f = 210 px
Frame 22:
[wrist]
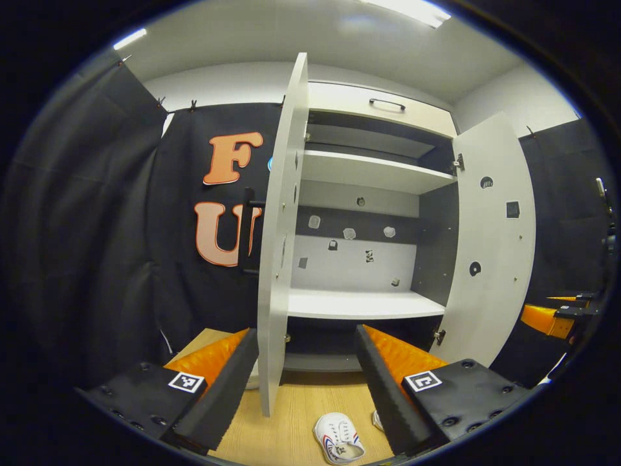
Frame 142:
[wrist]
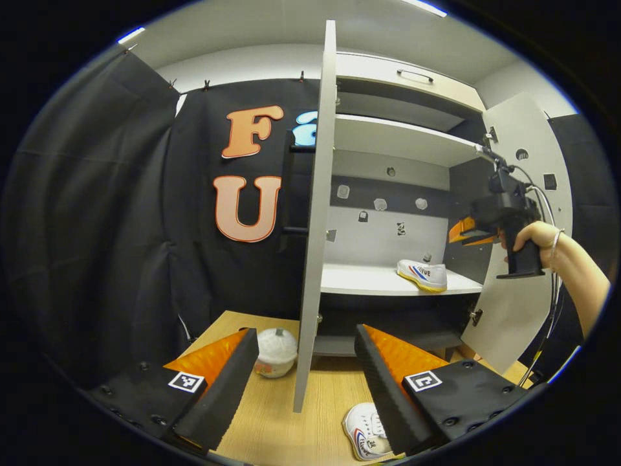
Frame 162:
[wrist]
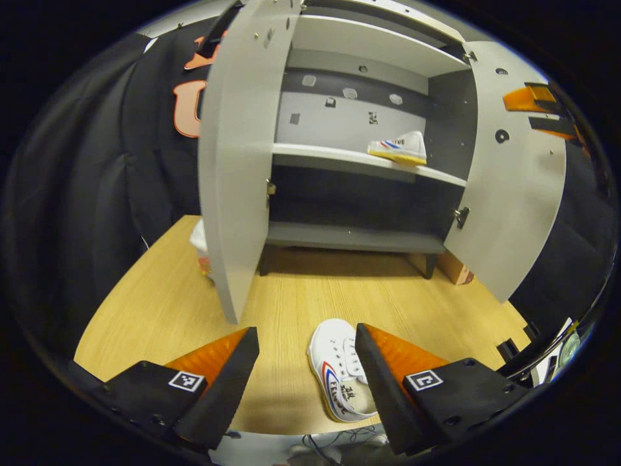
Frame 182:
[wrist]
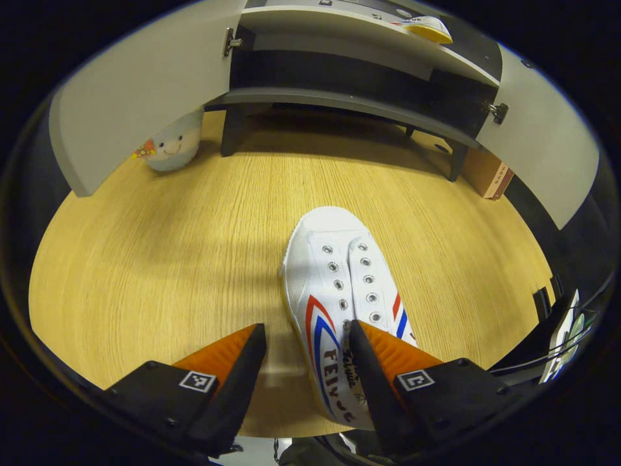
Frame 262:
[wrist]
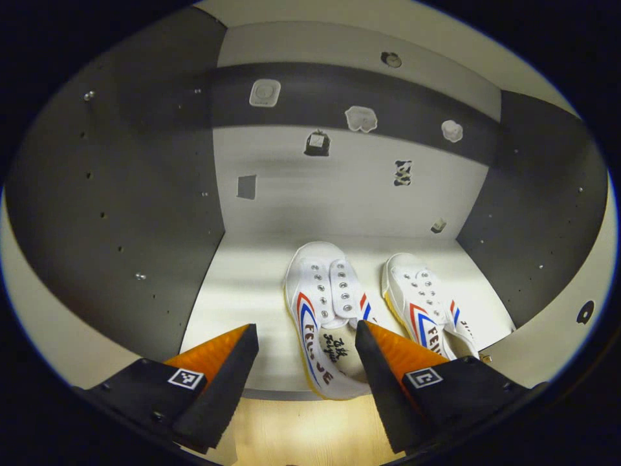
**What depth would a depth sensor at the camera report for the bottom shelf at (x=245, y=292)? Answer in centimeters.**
26.8cm

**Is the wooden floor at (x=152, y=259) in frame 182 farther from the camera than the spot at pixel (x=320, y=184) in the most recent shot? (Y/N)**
N

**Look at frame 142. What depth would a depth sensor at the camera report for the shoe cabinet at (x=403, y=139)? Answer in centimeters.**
48.9cm

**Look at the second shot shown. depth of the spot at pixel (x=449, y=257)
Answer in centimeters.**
63.0cm

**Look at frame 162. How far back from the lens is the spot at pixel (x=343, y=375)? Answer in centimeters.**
22.9cm

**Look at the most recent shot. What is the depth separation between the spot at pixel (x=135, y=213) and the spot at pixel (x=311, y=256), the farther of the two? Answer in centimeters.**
16.1cm

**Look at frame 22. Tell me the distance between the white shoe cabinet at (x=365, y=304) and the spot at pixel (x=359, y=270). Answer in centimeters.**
22.5cm

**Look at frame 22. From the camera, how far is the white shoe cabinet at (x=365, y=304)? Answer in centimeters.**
53.8cm

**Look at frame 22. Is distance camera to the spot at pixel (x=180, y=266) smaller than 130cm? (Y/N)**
Y

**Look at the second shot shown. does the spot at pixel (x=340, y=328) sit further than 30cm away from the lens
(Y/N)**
Y

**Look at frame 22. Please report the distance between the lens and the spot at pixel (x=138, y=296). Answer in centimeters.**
65.4cm

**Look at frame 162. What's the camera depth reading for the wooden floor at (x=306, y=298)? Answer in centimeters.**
43.2cm

